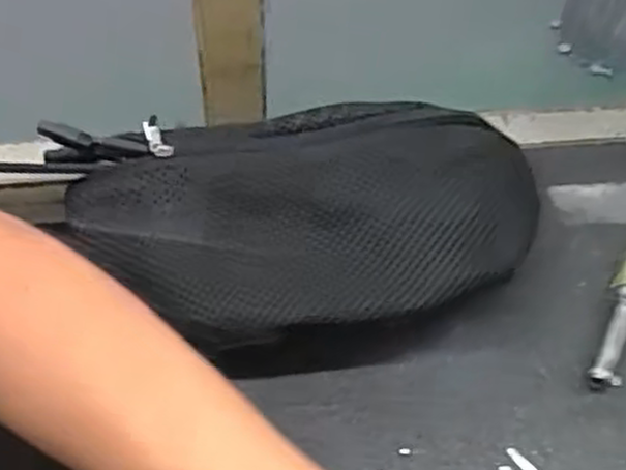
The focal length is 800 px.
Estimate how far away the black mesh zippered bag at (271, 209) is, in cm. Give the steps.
Edge pixels: (74, 247), (533, 172)
Actual size ≈ 25.6 cm
Size in pixels = sqrt((533 - 74)^2 + (247 - 172)^2) = 465 px
Depth = focal length * actual size / size in pixels = 800 * 25.6 / 465 = 44.0 cm
